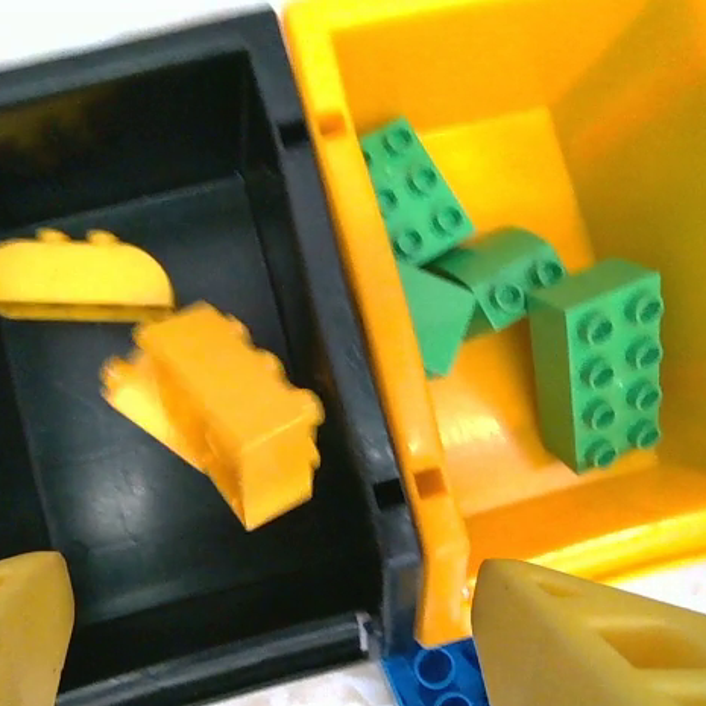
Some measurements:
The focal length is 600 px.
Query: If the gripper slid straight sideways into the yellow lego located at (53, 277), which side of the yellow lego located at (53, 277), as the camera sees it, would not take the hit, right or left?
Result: left
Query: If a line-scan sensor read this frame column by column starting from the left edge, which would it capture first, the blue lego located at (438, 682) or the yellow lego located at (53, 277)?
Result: the yellow lego
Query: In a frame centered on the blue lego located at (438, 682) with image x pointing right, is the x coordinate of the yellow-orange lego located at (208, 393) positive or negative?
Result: negative
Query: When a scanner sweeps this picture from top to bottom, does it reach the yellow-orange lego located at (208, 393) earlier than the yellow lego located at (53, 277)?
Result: no
